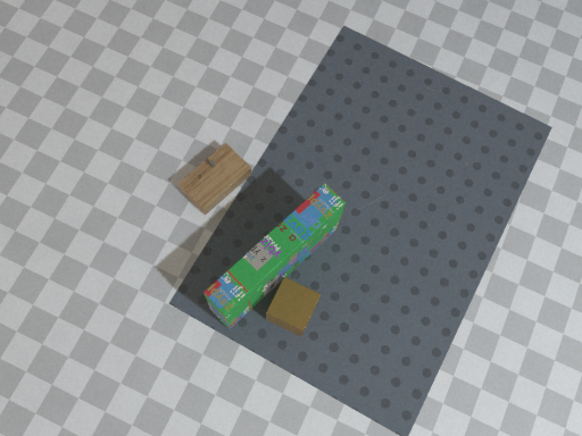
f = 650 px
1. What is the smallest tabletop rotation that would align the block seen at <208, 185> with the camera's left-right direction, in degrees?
45
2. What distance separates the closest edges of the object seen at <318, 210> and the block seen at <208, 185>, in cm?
7.6
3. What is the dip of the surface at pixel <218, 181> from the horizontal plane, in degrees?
0
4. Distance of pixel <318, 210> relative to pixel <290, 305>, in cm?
9.2
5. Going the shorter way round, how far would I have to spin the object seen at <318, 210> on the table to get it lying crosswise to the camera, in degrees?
44
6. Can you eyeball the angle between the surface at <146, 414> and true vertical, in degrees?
90
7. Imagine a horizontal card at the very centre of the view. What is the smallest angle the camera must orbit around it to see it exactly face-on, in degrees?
19
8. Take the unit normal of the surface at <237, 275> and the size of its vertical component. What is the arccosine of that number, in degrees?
0
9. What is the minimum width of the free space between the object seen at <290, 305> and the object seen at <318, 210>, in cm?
0.4
